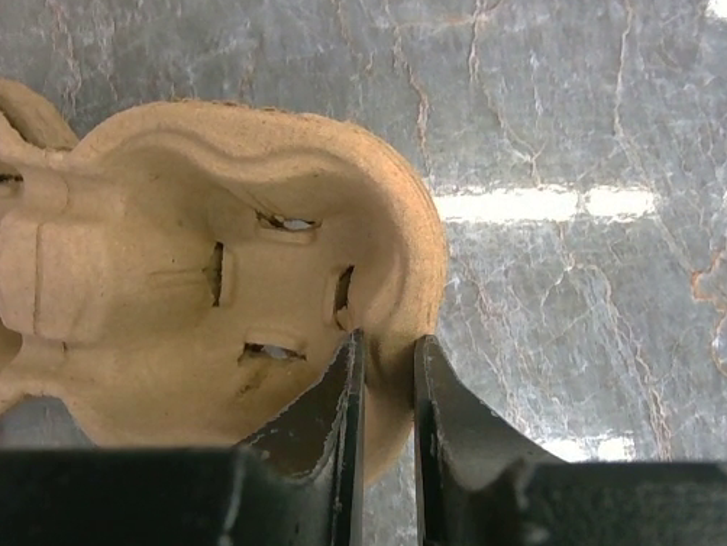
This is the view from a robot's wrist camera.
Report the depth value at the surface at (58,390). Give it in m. 0.165
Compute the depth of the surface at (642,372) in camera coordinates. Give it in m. 0.250
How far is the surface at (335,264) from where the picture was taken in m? 0.180
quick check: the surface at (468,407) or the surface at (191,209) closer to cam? surface at (468,407)
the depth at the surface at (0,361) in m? 0.188
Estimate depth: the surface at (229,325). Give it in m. 0.191
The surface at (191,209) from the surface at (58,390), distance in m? 0.064
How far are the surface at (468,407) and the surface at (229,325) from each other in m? 0.114
